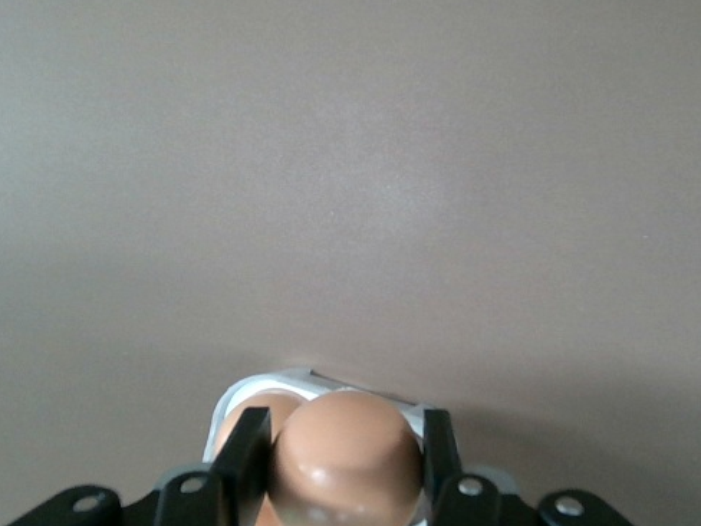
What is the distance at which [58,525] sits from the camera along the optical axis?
0.108 meters

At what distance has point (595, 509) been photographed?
106mm

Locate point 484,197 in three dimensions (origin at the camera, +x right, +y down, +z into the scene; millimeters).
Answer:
(59, -29, 241)

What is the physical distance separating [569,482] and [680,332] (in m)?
0.076

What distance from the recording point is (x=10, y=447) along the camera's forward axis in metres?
0.302

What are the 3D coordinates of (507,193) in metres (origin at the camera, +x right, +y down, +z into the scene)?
(0.069, -0.031, 0.238)

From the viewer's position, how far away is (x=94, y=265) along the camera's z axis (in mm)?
294

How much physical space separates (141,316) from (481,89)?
0.649ft

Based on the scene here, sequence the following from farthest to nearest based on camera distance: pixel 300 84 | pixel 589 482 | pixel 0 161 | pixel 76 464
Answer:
pixel 0 161 > pixel 76 464 > pixel 300 84 > pixel 589 482

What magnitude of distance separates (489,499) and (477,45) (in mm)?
199

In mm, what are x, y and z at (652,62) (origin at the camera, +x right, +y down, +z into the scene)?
(128, -85, 223)

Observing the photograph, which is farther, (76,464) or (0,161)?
(0,161)

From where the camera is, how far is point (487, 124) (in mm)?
241

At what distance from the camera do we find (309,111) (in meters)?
0.265

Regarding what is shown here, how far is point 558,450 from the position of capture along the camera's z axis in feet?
0.751

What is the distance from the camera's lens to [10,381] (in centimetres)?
30.4

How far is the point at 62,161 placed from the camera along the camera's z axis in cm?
30.2

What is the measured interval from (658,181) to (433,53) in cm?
11.3

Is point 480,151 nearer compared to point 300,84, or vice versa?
point 480,151

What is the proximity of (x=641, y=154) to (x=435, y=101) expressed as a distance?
91 mm

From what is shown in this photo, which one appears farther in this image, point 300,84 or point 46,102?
point 46,102

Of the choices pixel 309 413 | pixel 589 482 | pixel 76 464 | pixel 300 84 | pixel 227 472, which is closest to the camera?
pixel 227 472

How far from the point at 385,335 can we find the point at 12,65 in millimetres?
257
